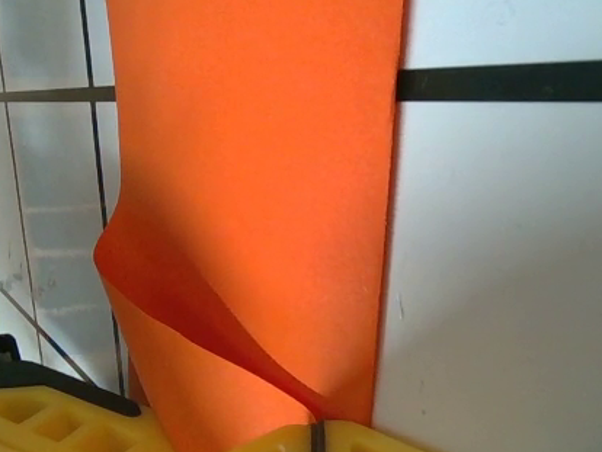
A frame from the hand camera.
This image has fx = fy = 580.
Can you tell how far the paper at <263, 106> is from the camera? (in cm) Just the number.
9.7
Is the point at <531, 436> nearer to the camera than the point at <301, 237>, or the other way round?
point at <531, 436>
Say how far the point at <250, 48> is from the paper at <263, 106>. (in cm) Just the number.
1.0
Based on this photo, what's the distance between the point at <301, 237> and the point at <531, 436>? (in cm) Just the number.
4.5
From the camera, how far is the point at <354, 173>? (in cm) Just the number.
8.3
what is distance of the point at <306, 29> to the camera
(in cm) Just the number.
8.6
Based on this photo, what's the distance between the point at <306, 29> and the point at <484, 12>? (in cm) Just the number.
3.0
